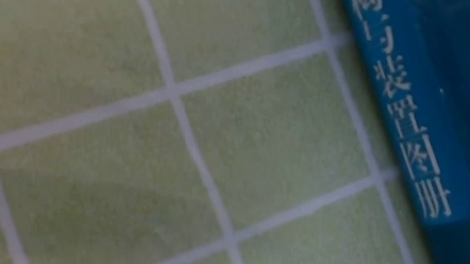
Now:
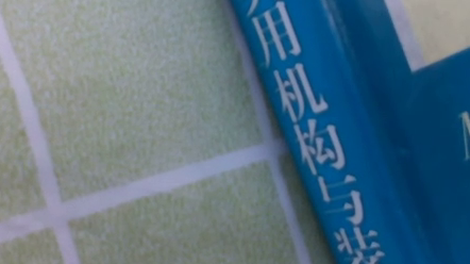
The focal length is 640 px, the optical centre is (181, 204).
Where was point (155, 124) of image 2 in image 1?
[239, 28]
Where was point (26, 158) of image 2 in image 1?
[151, 54]
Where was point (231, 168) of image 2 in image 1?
[298, 58]
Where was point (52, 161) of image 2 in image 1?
[168, 56]
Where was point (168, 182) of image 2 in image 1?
[250, 69]
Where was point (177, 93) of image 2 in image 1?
[254, 5]
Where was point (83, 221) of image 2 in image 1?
[191, 96]
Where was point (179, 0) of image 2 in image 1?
out of view
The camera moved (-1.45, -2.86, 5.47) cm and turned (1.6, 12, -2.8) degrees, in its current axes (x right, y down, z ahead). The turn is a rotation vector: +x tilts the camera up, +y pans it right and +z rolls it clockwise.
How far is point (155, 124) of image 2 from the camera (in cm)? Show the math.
In image 1: (239, 28)
Lens distortion: small
Without the rotation = (239, 28) rotated by (-1.6, -12, 2.8) degrees = (113, 47)
Parallax in y = 47 - 124 = -77 px
Pixels from centre = 47 - 204 = -157 px
Depth = (focal length * move down - pixels from centre * move ahead) / parallax = (640 * (-2.86) - (-157) * 5.47) / (-77) = (-1830.4 - (-858.79)) / (-77) = -971.61 / (-77) = 12.6 cm
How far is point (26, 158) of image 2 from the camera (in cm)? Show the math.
In image 1: (151, 54)
Lens distortion: small
Without the rotation = (151, 54) rotated by (-1.6, -12, 2.8) degrees = (21, 64)
Parallax in y = 64 - 158 = -94 px
Pixels from centre = 64 - 204 = -140 px
Depth = (focal length * move down - pixels from centre * move ahead) / parallax = (640 * (-2.86) - (-140) * 5.47) / (-94) = (-1830.4 - (-765.8)) / (-94) = -1064.6 / (-94) = 11.3 cm
